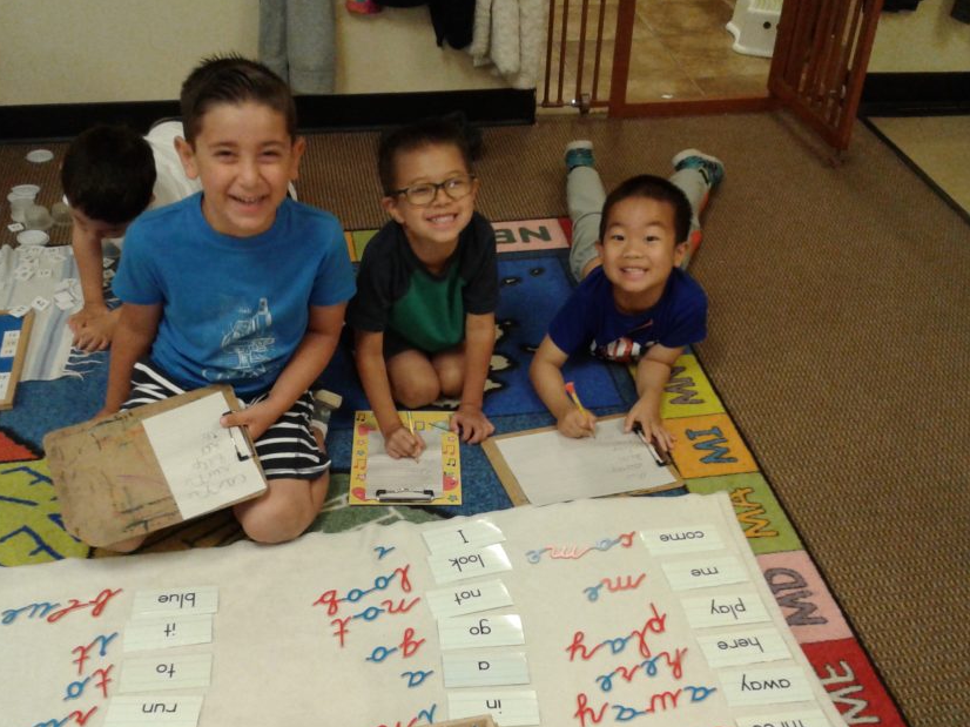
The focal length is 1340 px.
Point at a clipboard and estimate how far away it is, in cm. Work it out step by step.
Location: (139, 477)
Endpoints: (55, 487), (254, 448)
Apparent size = √((254 - 55)² + (487 - 448)²) = 203 px
Real size ≈ 27.6 cm
Depth = focal length · real size / apparent size = 1340 · 27.6 / 203 = 182.2 cm
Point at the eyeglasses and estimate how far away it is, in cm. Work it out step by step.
Location: (435, 189)
Endpoints: (391, 196), (477, 179)
Apparent size = √((477 - 391)² + (196 - 179)²) = 88 px
Real size ≈ 12.2 cm
Depth = focal length · real size / apparent size = 1340 · 12.2 / 88 = 185.8 cm
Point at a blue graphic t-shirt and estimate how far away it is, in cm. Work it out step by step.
Location: (233, 289)
Endpoints: (118, 297), (352, 277)
Apparent size = √((352 - 118)² + (297 - 277)²) = 235 px
Real size ≈ 33.0 cm
Depth = focal length · real size / apparent size = 1340 · 33.0 / 235 = 188.2 cm
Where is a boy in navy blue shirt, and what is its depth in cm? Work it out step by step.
Location: (630, 308)
Endpoints: (592, 433), (665, 180)
Apparent size = √((665 - 592)² + (433 - 180)²) = 263 px
Real size ≈ 42.5 cm
Depth = focal length · real size / apparent size = 1340 · 42.5 / 263 = 216.5 cm
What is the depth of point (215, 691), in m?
1.710
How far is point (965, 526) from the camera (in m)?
1.999
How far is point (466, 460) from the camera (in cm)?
206.7
